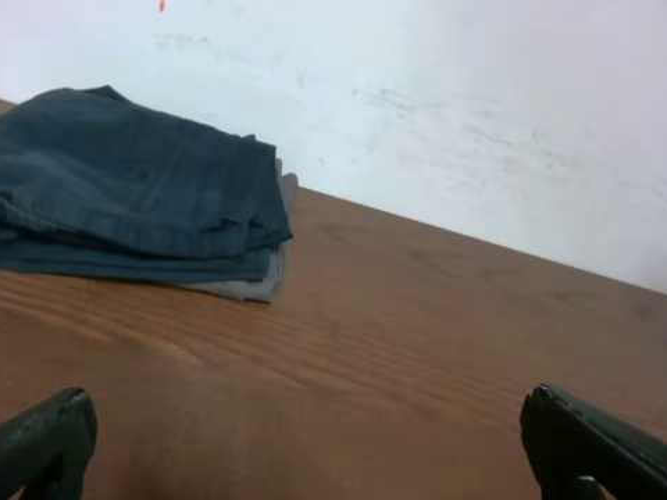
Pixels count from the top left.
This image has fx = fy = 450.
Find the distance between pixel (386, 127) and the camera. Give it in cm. 56.8 cm, roughly.
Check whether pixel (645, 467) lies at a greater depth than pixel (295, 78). No
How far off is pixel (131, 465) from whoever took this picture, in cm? Approximately 23.5 cm.
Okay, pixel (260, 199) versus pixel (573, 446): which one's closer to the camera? Pixel (573, 446) is nearer the lens.
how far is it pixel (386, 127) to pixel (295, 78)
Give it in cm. Approximately 12.7 cm.
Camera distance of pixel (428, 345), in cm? 41.4 cm, roughly.
